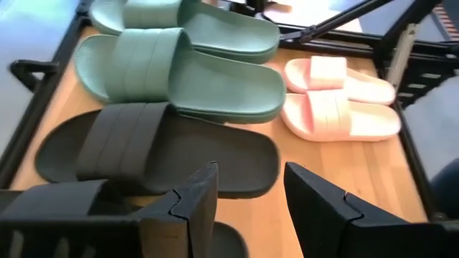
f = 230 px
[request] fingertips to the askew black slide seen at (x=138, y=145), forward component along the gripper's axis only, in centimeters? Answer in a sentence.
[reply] Counting only the direction the gripper points, the askew black slide seen at (x=138, y=145) is ahead of the jaw tips by 9.1cm.
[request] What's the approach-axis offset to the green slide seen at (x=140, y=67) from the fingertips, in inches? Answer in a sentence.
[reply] Measured along the approach axis, the fingertips are short of the green slide seen at (x=140, y=67) by 5.9in.
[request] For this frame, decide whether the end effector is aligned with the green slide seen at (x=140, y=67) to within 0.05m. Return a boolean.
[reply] False
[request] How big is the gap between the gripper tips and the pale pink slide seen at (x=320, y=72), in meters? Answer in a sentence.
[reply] The distance separating the pale pink slide seen at (x=320, y=72) from the fingertips is 0.446m.
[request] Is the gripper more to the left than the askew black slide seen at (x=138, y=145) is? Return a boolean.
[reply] False
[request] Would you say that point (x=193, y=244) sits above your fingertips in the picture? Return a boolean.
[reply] False.
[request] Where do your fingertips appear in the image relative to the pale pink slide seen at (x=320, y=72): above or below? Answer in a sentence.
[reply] In the image, the fingertips are below the pale pink slide seen at (x=320, y=72).
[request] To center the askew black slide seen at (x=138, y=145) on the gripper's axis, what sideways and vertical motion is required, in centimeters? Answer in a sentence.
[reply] The in-plane displacement from the gripper axis to the askew black slide seen at (x=138, y=145) amounts to 9.3cm to the left and 2.6cm down.
